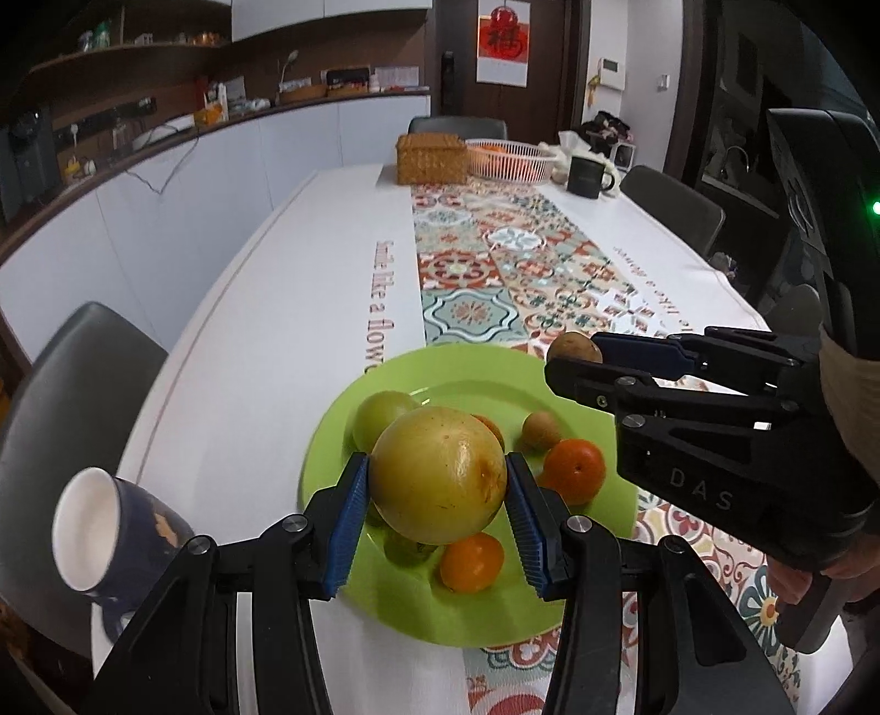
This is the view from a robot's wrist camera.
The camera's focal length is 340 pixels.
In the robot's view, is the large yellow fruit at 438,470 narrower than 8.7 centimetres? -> Yes
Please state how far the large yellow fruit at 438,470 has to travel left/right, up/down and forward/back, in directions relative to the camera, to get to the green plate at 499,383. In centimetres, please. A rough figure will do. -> 5 centimetres to the right, 2 centimetres up and 17 centimetres forward
